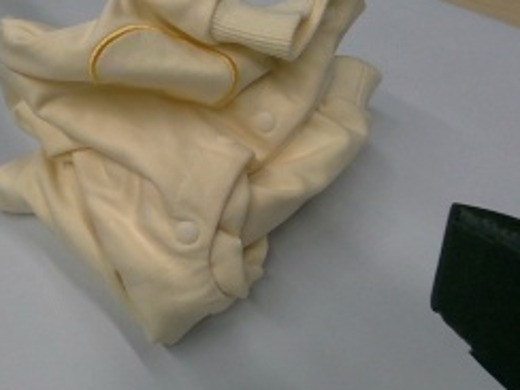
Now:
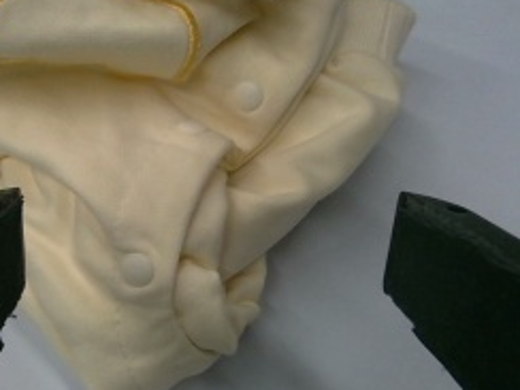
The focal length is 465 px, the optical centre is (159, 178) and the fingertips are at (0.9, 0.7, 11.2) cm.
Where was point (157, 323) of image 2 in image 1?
[197, 270]
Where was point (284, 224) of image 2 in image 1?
[283, 214]
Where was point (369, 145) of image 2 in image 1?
[344, 165]
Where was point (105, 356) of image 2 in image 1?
[158, 293]
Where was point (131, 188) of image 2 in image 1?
[187, 177]
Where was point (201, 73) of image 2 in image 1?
[233, 103]
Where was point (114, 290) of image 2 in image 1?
[168, 247]
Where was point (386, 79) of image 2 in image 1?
[359, 119]
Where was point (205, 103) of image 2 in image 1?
[232, 124]
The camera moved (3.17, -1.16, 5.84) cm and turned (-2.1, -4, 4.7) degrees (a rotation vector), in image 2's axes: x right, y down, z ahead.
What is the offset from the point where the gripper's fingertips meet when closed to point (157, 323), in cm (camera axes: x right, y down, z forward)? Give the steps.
Match in image 1: (197, 270)
Lens distortion: small
Without the rotation = (197, 270) rotated by (2.1, 4, -4.7) degrees = (236, 248)
Parallax in x = 236 - 157 = 79 px
Pixels from centre = 236 - 159 = 77 px
Depth = (focal length × move right - pixels from centre × move ahead) / parallax = (465 × 3.17 - 77 × 5.84) / 79 = (1474.05 - 449.68) / 79 = 1024.37 / 79 = 13.0 cm
Right of the camera = (x - centre x) × depth / focal length = (157 - 159) × 13.0 / 465 = -0.1 cm
Down from the camera = (y - centre y) × depth / focal length = (323 - 178) × 13.0 / 465 = 4.1 cm
From the fingertips = (right, down, depth) - fingertips = (-0.1, 4.1, 13.0) - (0.9, 0.7, 11.2) = (-1.0, 3.4, 1.8) cm
If I closed now, would that point be between the fingertips? no
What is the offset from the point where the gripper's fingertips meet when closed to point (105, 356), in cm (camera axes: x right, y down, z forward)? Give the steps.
Match in image 1: (158, 293)
Lens distortion: small
Without the rotation = (158, 293) rotated by (2.1, 4, -4.7) degrees = (199, 274)
Parallax in x = 199 - 105 = 94 px
Pixels from centre = 199 - 159 = 40 px
Depth = (focal length × move right - pixels from centre × move ahead) / parallax = (465 × 3.17 - 40 × 5.84) / 94 = (1474.05 - 233.6) / 94 = 1240.45 / 94 = 13.2 cm
Right of the camera = (x - centre x) × depth / focal length = (105 - 159) × 13.2 / 465 = -1.5 cm
Down from the camera = (y - centre y) × depth / focal length = (356 - 178) × 13.2 / 465 = 5.1 cm
From the fingertips = (right, down, depth) - fingertips = (-1.5, 5.1, 13.2) - (0.9, 0.7, 11.2) = (-2.4, 4.4, 2.0) cm
If I closed now, would that point be between the fingertips? no
